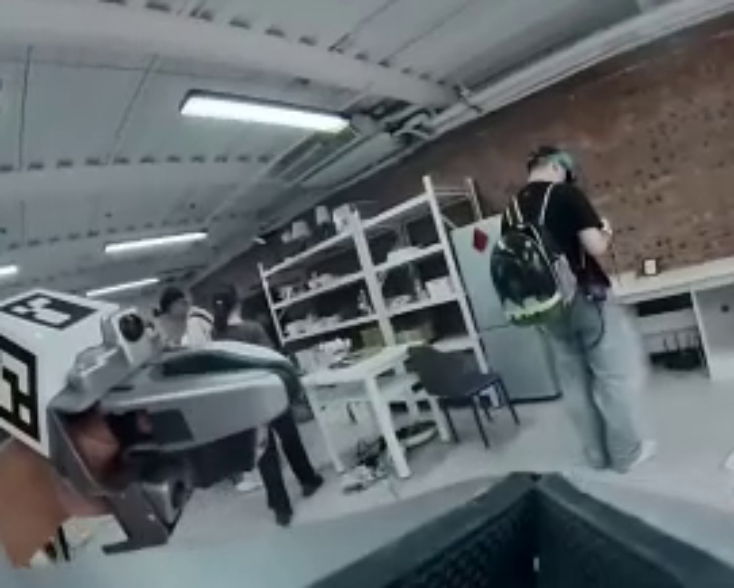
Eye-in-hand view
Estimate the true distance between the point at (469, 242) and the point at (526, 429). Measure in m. 1.49 m
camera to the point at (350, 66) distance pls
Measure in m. 2.87 m
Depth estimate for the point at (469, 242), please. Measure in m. 3.15 m
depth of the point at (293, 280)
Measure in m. 5.61 m
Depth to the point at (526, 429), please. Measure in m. 2.62 m
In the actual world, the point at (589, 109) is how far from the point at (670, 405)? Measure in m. 2.36 m
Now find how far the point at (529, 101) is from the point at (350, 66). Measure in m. 1.51 m
